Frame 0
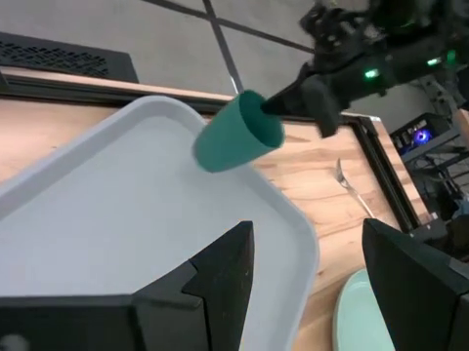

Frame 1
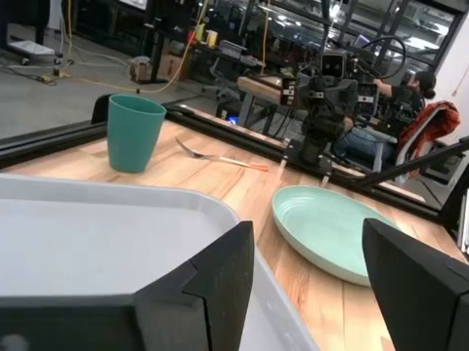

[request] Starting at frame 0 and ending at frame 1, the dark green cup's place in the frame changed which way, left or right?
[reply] left
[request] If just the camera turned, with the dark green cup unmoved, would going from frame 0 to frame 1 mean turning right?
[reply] yes
